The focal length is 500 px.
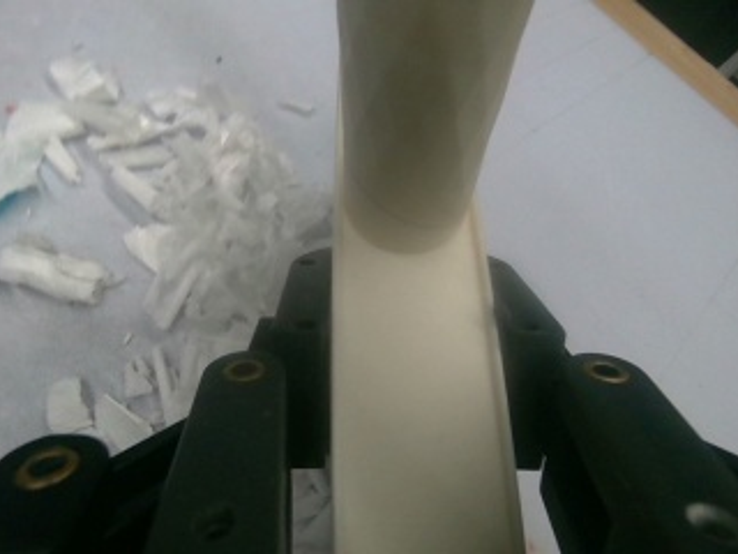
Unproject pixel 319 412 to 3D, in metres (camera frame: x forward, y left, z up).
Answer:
(0.079, 0.008, -0.021)

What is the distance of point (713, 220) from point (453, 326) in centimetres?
26.3

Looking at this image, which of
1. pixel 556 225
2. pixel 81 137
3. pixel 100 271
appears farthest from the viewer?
pixel 556 225

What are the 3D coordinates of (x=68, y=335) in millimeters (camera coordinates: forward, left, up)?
(148, 91, -18)

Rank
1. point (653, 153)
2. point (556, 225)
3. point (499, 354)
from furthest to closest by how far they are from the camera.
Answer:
1. point (653, 153)
2. point (556, 225)
3. point (499, 354)

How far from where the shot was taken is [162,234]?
0.171 metres

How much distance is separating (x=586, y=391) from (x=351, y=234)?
0.158 feet

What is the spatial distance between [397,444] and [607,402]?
0.029m

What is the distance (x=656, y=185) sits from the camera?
0.902 ft

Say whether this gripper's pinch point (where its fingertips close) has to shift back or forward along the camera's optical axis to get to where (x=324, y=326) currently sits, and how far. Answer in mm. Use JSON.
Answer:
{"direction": "back", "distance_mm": 28}

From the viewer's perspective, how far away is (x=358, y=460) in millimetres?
72

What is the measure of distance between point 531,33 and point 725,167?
0.142m

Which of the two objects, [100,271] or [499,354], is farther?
[100,271]

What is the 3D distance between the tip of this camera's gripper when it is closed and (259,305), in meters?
0.072

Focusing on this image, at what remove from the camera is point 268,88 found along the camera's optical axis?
0.220m

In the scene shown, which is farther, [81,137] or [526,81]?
[526,81]

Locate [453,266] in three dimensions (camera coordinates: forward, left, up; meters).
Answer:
(0.092, -0.015, 0.002)

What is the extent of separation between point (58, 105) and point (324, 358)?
0.542ft

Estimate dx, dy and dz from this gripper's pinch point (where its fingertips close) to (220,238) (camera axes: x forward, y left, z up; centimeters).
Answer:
(6.3, 5.9, 2.2)

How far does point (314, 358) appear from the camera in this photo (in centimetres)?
8.0

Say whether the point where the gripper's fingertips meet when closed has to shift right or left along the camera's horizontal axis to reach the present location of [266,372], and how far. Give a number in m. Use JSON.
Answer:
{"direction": "left", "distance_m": 0.021}

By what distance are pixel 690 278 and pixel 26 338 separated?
0.280m

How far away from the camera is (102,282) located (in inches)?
6.20

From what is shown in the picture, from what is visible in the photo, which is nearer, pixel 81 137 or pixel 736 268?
pixel 81 137

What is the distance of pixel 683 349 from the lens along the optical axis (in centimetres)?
22.5

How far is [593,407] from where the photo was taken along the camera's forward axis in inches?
2.56

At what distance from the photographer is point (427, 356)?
8.1cm
